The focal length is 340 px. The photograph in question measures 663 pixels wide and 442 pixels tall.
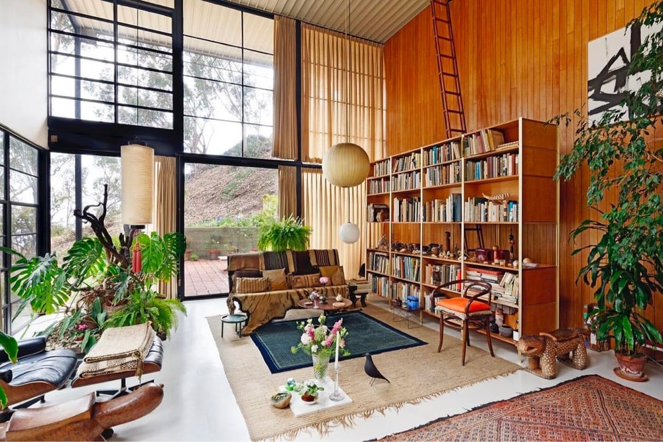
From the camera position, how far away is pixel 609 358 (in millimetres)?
3273

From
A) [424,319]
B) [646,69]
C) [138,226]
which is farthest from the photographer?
[424,319]

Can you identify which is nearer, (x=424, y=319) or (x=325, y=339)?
(x=325, y=339)

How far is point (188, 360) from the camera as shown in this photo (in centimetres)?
330

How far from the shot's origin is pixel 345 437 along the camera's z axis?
2105 mm

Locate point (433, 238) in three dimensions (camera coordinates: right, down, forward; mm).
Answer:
(1618, 283, 5316)

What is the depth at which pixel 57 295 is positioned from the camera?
3215 millimetres

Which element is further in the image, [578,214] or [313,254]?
[313,254]

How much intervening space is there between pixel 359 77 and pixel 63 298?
19.6 feet

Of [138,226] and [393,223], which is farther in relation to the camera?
[393,223]

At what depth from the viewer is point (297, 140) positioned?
6.29 m

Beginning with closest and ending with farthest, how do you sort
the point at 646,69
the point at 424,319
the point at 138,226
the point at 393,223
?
the point at 646,69, the point at 138,226, the point at 424,319, the point at 393,223

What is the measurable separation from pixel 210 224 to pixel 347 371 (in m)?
3.79

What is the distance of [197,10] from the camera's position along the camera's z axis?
5.67 m

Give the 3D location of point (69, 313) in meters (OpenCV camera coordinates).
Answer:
(-2.75, 0.97, 3.54)

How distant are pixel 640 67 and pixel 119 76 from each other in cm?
635

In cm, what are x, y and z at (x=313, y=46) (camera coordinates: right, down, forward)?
(-35, -334, 641)

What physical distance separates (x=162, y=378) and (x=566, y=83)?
5.05 meters

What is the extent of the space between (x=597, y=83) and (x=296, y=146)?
4.40 meters

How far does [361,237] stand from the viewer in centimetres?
691

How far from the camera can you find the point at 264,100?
6.18 metres

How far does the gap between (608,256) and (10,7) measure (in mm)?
6090

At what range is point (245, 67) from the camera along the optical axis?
20.0 ft
